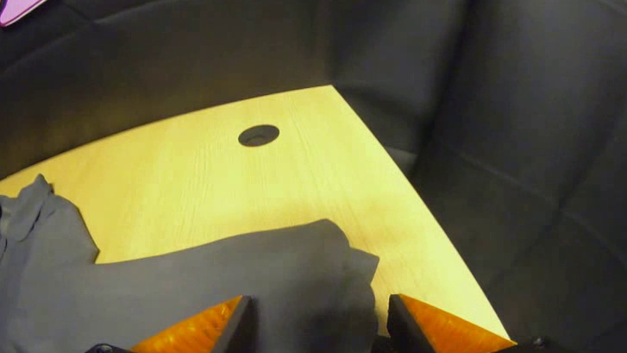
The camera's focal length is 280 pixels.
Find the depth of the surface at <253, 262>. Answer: 18.1 centimeters.
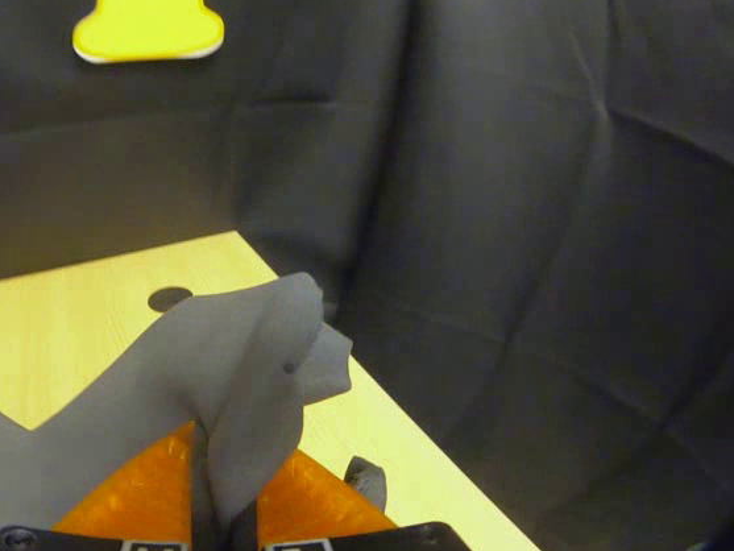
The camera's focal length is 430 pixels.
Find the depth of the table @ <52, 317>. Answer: 36.2 centimeters.
